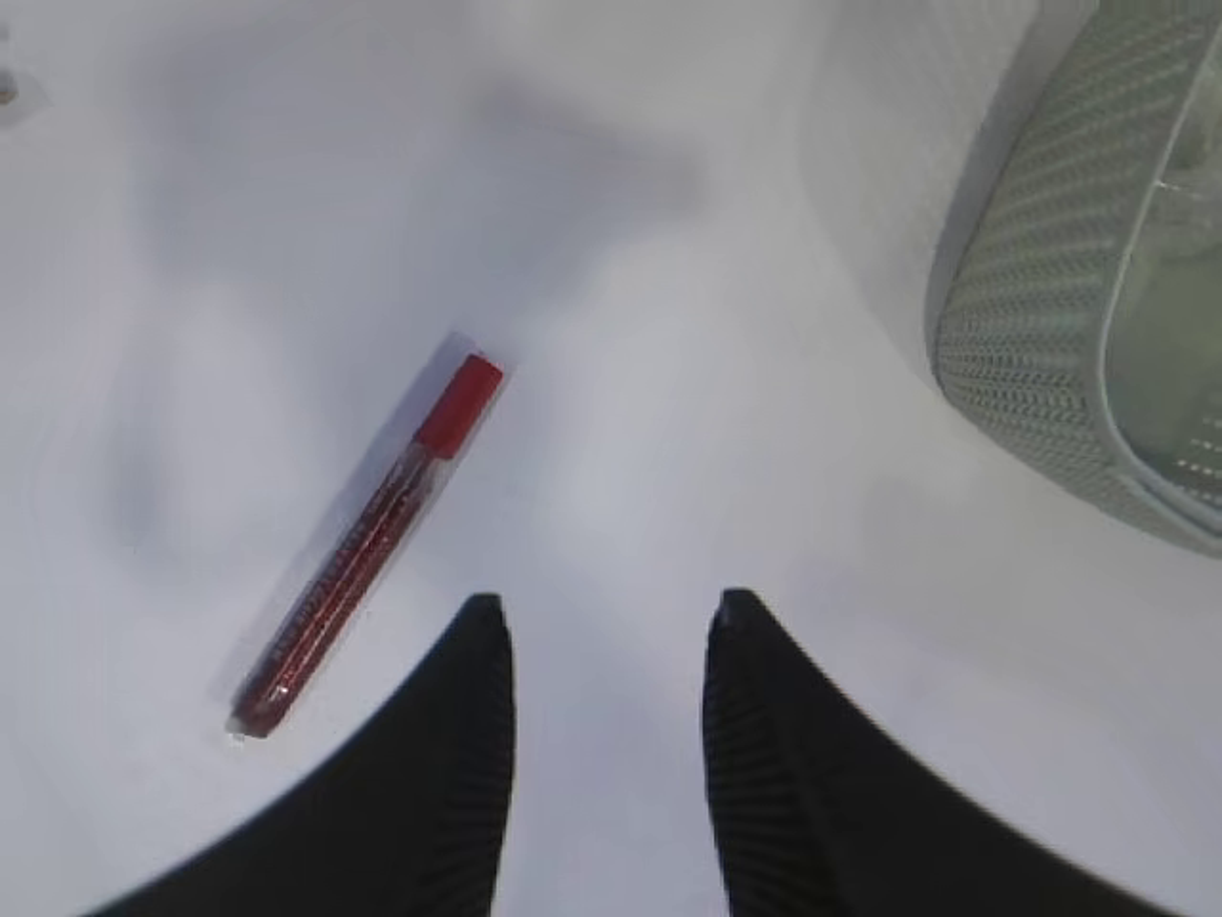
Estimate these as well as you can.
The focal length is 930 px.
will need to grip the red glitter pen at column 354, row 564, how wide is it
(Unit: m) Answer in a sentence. In reality, the red glitter pen at column 354, row 564 is 0.014 metres wide.
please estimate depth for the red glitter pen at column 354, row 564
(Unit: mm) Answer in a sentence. The red glitter pen at column 354, row 564 lies at roughly 280 millimetres from the camera.
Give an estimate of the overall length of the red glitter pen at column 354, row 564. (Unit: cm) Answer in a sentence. At full length, the red glitter pen at column 354, row 564 measures close to 13.1 centimetres.
